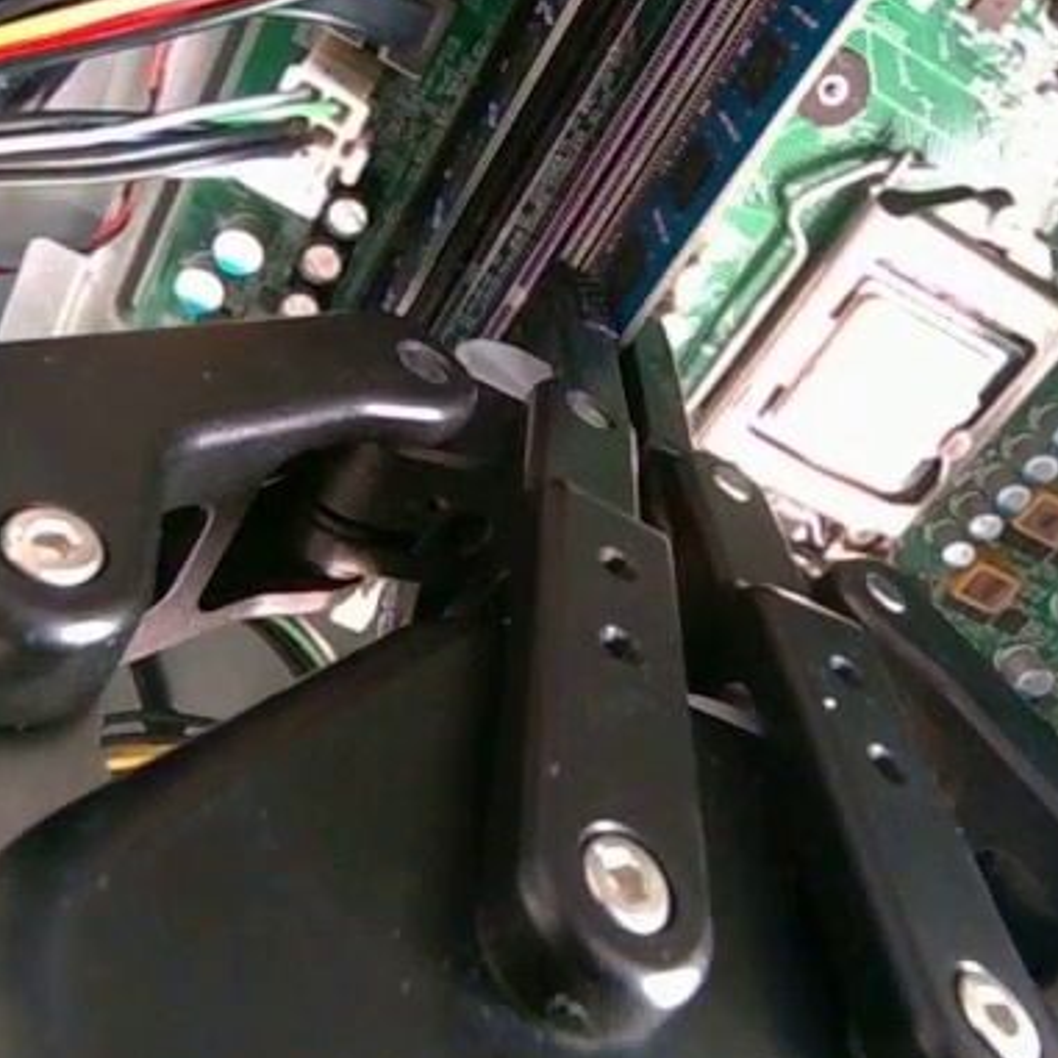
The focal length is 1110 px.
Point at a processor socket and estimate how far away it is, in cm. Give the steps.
Position in the image: (914, 342)
Edge pixels: (787, 497), (987, 252)
Size in pixels = √((987 - 787)² + (497 - 252)²) = 316 px
True size ≈ 5.4 cm
Distance from the camera = focal length × true size / size in pixels = 1110 × 5.4 / 316 = 19.0 cm
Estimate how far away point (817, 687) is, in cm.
9.3
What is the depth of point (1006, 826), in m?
0.099
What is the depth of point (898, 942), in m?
0.070
